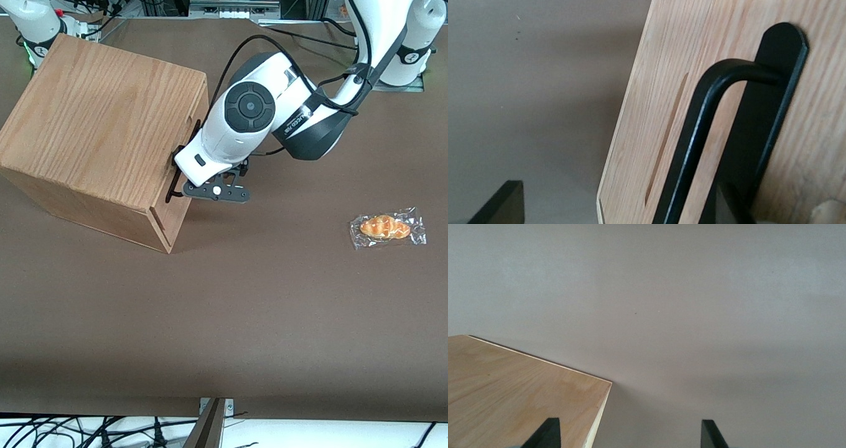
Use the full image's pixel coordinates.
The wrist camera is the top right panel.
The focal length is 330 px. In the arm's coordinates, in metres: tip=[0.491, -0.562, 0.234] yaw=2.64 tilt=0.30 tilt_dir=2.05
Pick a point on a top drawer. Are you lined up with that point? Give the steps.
Top drawer: at (826, 102)
Going straight down, the gripper lands at: (579, 48)
Gap right in the picture ≈ 0.069 m
Gap up in the picture ≈ 0.051 m (measured parallel to the ground, though from here the point appears below the landing spot)
Picture right, in the arm's axes = (cos(yaw), sin(yaw)) = (cos(2.64), sin(2.64)) = (-0.877, 0.481)
Picture up, in the arm's axes = (-sin(yaw), cos(yaw)) = (-0.481, -0.877)
Move = gap right × picture right + gap up × picture up = 0.069 × (-0.877, 0.481) + 0.051 × (-0.481, -0.877) = (-0.085, -0.012) m
Goal = tip + move = (0.491, -0.562) + (-0.085, -0.012) = (0.406, -0.574) m
Length of the move = √((-0.085)² + (-0.012)²) = 0.086 m
Lined up (within 0.02 m)? 0.086 ≥ 0.02, so no
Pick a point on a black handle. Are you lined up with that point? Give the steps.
Black handle: at (690, 142)
Going straight down, the gripper lands at: (579, 48)
Gap right in the picture ≈ 0.027 m
Gap up in the picture ≈ 0.028 m (measured parallel to the ground, though from here the point appears below the landing spot)
Picture right, in the arm's axes = (cos(yaw), sin(yaw)) = (cos(2.64), sin(2.64)) = (-0.877, 0.481)
Picture up, in the arm's axes = (-sin(yaw), cos(yaw)) = (-0.481, -0.877)
Move = gap right × picture right + gap up × picture up = 0.027 × (-0.877, 0.481) + 0.028 × (-0.481, -0.877) = (-0.037, -0.012) m
Goal = tip + move = (0.491, -0.562) + (-0.037, -0.012) = (0.454, -0.574) m
Length of the move = √((-0.037)² + (-0.012)²) = 0.039 m
Lined up (within 0.02 m)? 0.039 ≥ 0.02, so no
